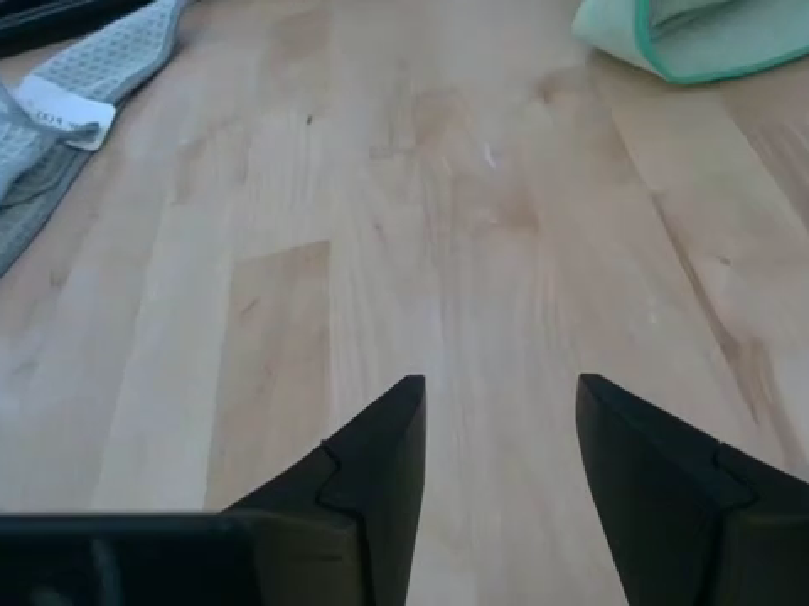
Operator: Would a gripper entering from the right border of the photo reach the white tag @ (61, 115) sooner than one entering from the left border?
Robot: No.
Operator: Which direction, left or right, would a camera pan that heads away from the white tag @ (61, 115)?
Robot: Right.
